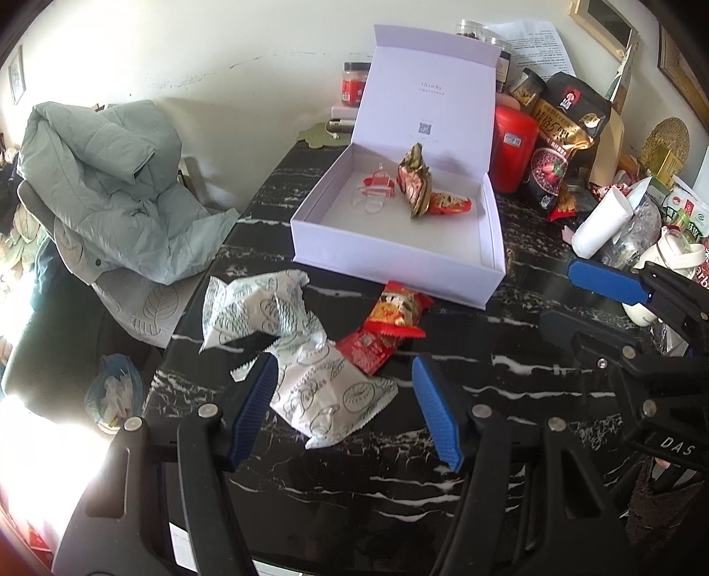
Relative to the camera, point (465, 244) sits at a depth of 33.2cm.
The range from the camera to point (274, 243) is 33.1cm.
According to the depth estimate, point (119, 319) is 53.1cm from the camera.
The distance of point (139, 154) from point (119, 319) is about 43.1cm.
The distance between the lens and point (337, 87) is 52.3cm.
